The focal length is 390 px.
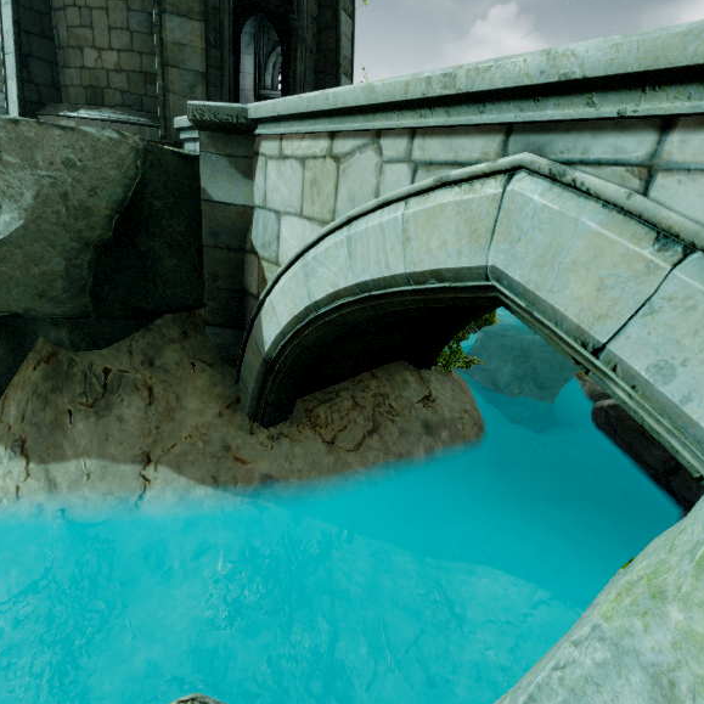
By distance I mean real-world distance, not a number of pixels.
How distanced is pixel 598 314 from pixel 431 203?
137 cm

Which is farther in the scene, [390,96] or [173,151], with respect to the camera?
[173,151]

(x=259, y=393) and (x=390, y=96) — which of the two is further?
(x=259, y=393)

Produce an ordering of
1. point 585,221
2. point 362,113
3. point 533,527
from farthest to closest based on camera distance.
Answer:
point 533,527 → point 362,113 → point 585,221

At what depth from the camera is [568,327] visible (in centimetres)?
215

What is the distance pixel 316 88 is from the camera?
29.5 feet

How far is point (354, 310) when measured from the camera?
12.9 ft

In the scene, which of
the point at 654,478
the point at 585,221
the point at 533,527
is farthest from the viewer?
the point at 654,478

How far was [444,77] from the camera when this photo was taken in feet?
8.18

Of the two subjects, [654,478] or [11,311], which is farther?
[654,478]

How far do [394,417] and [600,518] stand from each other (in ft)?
12.9

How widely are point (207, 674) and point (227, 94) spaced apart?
31.0 ft

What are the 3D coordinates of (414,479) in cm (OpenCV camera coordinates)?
(107, 218, 668)

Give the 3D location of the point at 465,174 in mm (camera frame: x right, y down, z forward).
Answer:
(741, -1161, 2494)

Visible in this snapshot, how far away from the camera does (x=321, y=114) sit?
3678 millimetres

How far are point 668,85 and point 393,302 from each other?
2.20 metres

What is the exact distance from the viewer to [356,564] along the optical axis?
18.2 ft

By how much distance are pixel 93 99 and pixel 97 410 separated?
20.8 ft

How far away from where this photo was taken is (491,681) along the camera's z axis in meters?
4.57

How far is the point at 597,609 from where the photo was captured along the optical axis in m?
1.55

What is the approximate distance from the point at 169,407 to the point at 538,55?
6094 mm

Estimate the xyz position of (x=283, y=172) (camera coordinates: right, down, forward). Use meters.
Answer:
(-0.79, -2.10, 4.53)

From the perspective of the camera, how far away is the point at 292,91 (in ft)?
28.9
